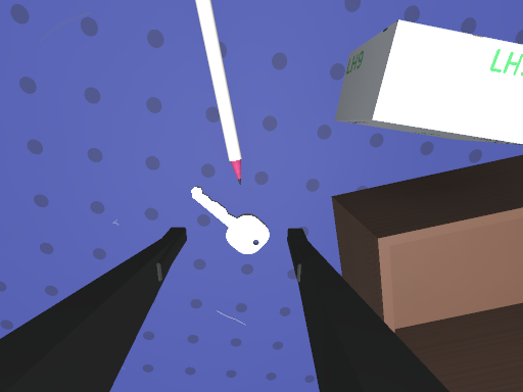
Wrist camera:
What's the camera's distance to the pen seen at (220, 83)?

approximately 12.5 centimeters

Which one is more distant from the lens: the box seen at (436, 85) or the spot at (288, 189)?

the spot at (288, 189)

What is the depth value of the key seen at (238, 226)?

approximately 15.4 centimeters

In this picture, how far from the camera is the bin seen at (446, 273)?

approximately 17.2 centimeters

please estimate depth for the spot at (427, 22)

approximately 12.8 centimeters

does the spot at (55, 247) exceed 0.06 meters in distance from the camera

yes

